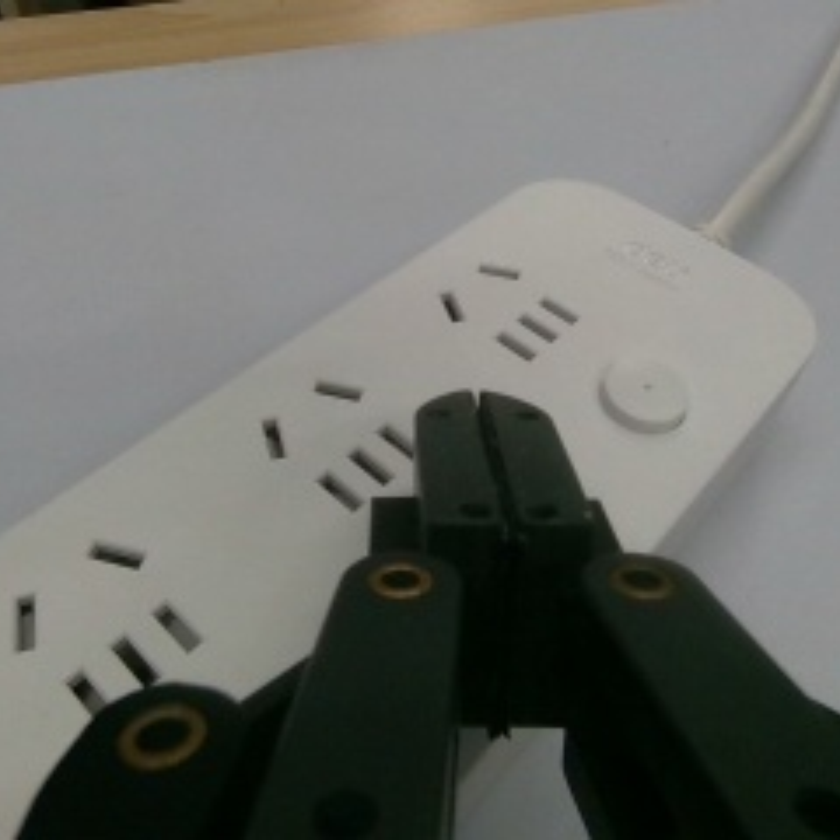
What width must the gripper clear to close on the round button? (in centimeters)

1.4 cm.

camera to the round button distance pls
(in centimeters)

12.4 cm.

